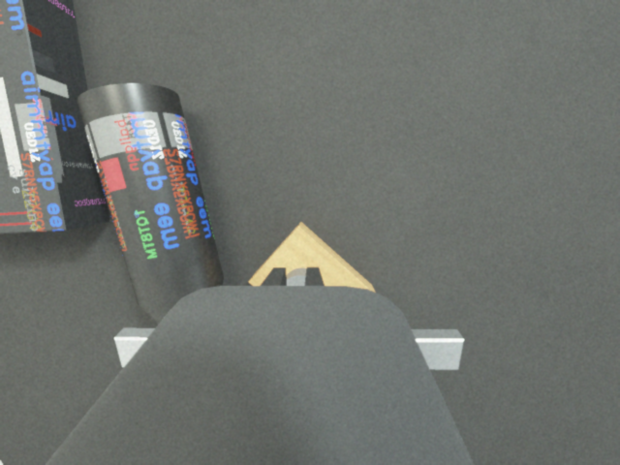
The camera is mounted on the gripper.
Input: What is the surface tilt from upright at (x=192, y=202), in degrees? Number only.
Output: 21
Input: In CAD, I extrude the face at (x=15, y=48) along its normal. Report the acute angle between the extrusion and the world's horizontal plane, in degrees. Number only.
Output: 90
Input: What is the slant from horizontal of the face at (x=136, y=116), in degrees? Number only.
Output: 28
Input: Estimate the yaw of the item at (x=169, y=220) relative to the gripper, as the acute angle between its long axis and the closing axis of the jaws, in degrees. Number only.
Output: 79
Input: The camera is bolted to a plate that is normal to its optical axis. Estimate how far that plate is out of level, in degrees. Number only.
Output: 10
